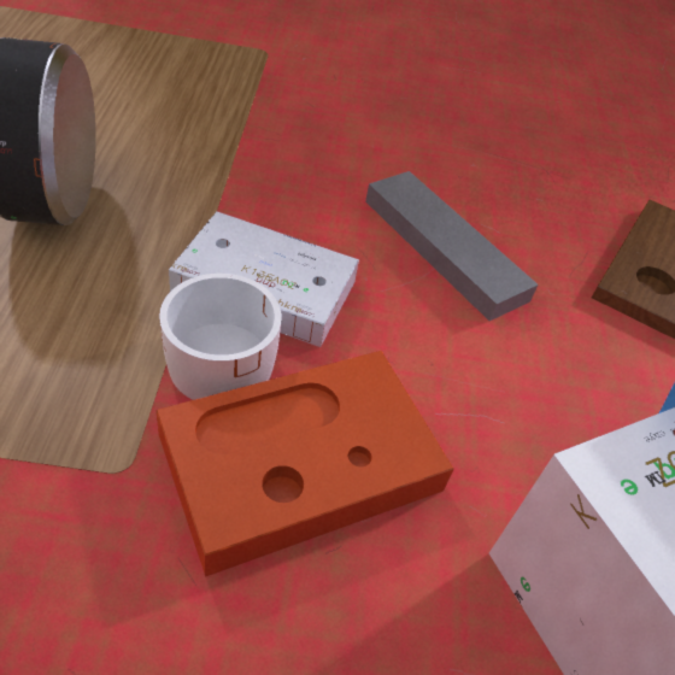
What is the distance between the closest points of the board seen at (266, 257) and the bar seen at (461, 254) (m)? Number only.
0.046
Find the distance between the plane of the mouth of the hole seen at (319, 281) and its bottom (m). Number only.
0.006
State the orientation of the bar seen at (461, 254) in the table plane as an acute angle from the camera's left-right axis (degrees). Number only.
55
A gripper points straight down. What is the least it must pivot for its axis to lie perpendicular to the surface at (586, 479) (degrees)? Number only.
0
